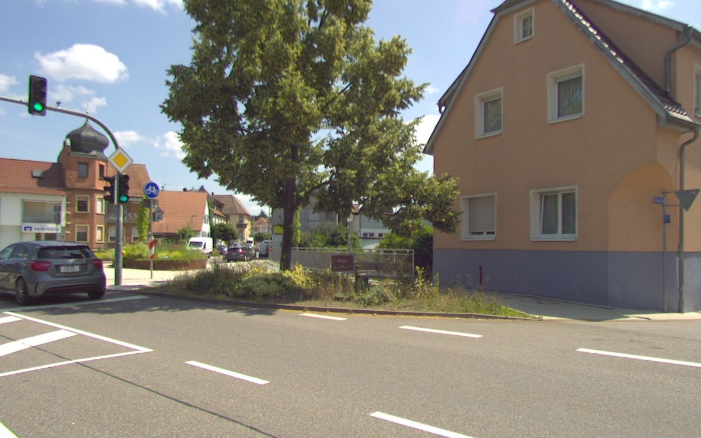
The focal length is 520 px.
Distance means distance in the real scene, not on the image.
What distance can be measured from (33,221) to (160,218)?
27.2 m

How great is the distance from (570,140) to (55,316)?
43.5ft

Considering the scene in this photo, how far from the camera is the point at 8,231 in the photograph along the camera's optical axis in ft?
153

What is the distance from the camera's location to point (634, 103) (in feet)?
42.7

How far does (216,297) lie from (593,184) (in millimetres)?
10147

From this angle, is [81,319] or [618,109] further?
[618,109]

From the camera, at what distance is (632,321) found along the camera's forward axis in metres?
11.3

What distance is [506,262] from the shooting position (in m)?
15.9

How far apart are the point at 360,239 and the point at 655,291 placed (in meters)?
47.7

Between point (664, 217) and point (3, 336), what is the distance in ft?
47.3

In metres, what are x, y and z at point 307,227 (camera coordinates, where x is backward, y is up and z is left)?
(-59.87, -1.03, 5.01)

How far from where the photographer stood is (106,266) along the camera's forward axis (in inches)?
457

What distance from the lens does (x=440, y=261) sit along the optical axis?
18123mm

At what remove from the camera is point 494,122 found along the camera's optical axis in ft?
56.1

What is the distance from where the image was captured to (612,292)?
13.3 metres

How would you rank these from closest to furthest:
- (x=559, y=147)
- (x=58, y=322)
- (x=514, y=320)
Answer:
1. (x=58, y=322)
2. (x=514, y=320)
3. (x=559, y=147)

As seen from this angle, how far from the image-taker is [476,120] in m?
17.1

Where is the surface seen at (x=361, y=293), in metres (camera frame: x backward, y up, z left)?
(-12.11, -1.72, -0.26)

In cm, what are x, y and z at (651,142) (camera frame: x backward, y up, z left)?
(-1262, 180, -731)

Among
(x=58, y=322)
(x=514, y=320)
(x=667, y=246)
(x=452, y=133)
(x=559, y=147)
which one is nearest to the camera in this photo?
(x=58, y=322)

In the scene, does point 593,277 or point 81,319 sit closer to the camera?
point 81,319

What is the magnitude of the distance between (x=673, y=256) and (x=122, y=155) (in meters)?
15.9
